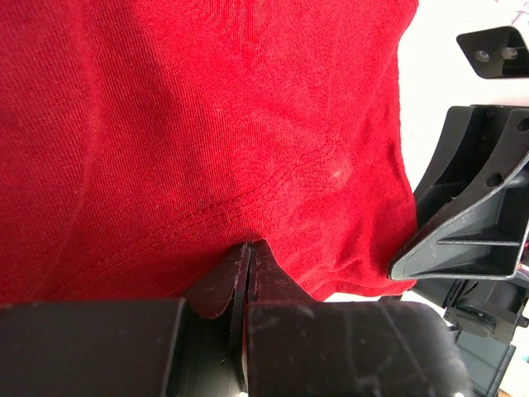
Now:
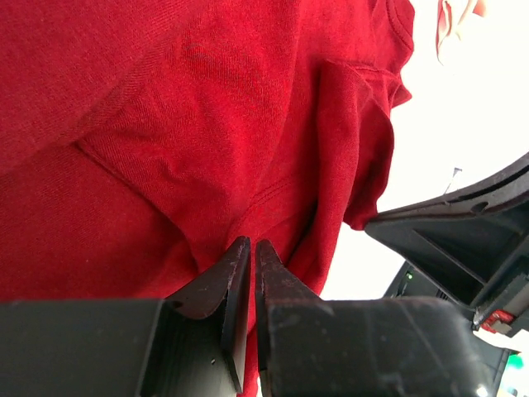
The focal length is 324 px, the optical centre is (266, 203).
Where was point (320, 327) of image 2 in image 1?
on the gripper
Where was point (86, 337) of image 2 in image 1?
on the gripper
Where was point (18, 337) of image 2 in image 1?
on the gripper
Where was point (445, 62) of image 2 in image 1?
out of view
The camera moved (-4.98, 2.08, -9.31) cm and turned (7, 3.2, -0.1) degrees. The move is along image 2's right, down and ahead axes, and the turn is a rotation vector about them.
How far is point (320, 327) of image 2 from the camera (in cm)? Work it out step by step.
Same point in image 1: it moves with the camera, so can't triangulate
Depth ≈ 3.2 cm
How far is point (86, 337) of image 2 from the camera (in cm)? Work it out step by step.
Same point in image 1: it moves with the camera, so can't triangulate
Depth ≈ 3.1 cm
